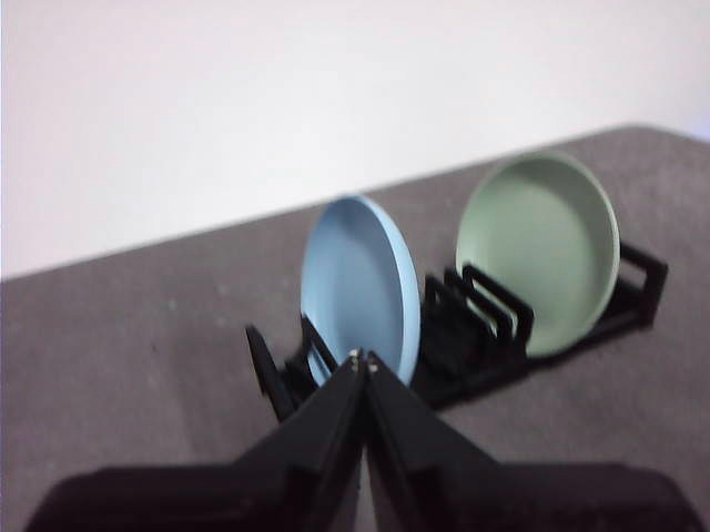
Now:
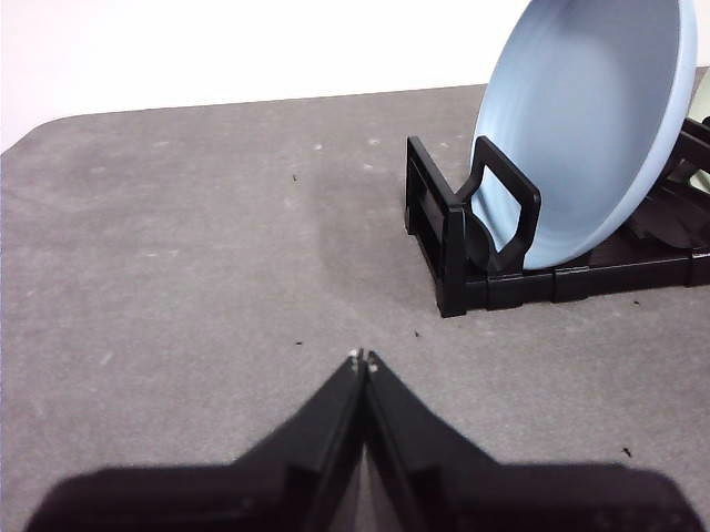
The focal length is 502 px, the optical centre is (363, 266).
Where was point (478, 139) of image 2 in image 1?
[301, 314]
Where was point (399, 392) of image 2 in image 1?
on the gripper
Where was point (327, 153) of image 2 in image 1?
[182, 312]
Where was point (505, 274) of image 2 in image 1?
hidden
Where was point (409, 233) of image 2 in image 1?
[262, 395]
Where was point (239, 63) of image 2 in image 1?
[81, 224]
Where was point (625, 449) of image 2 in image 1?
out of view
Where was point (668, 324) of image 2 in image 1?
hidden
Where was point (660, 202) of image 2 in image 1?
[444, 329]
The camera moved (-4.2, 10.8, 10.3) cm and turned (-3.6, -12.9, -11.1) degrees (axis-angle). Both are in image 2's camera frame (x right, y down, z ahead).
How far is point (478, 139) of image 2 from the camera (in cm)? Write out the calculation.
Same point in image 1: (301, 314)
Lens distortion: small
Corrected for the turn = (301, 314) rotated by (3.6, 12.9, 11.1) degrees = (409, 280)
Disparity in y = 280 − 139 = 141 px
Pixels from centre = 280 − 266 = 14 px
Depth = (focal length × move down − pixels from centre × move ahead) ÷ disparity = (502 × 10.8 − 14 × 10.3) ÷ 141 = (5421.6 − 144.2) ÷ 141 = 5277.4 ÷ 141 = 37.4 cm
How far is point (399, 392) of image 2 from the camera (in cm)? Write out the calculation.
Same point in image 1: it moves with the camera, so can't triangulate
Estimated depth ≈ 10.5 cm
